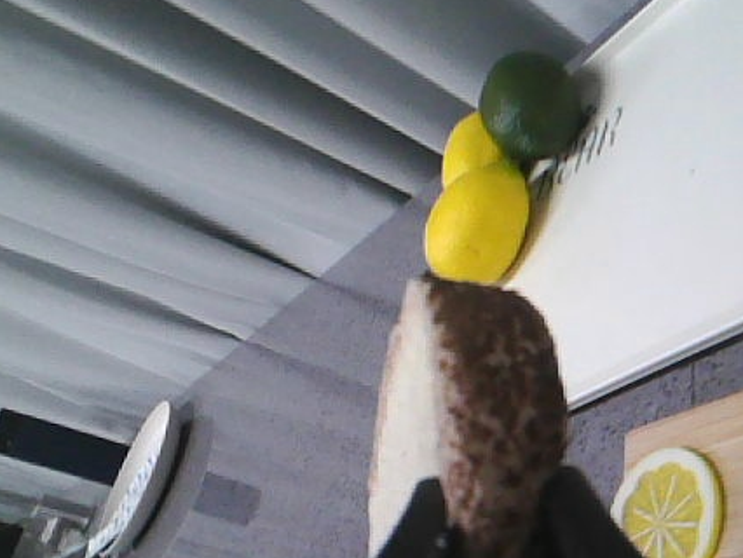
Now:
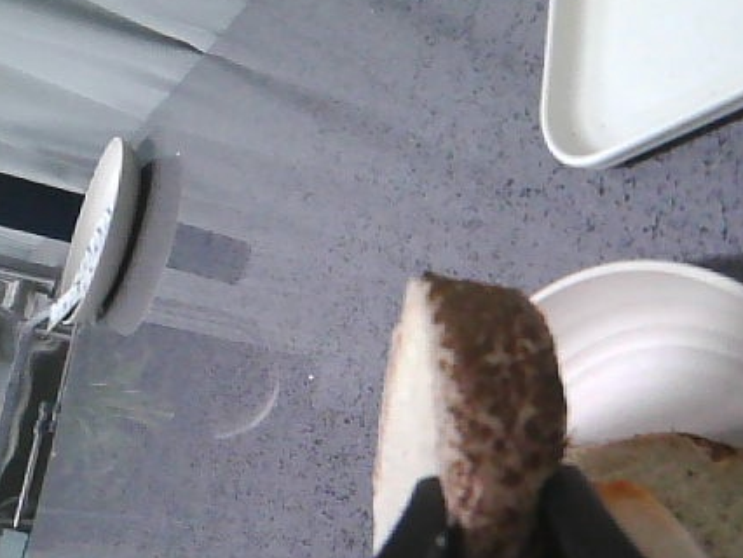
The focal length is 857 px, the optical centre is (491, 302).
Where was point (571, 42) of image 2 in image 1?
hidden
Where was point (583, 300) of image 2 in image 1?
hidden
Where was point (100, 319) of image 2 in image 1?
[127, 555]
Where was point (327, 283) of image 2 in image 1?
[313, 522]
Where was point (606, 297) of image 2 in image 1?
hidden
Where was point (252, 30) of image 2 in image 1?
[280, 331]
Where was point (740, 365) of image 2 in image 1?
out of view
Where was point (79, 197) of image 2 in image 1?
[123, 448]
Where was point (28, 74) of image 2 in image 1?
[103, 351]
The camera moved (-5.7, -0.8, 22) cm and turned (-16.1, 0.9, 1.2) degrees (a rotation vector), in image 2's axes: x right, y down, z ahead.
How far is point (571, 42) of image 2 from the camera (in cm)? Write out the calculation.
Match in image 1: hidden, so can't triangulate
Depth by eye ≈ 31.0 cm
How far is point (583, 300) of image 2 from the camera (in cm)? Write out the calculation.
Match in image 1: hidden, so can't triangulate
Depth by eye ≈ 24.1 cm
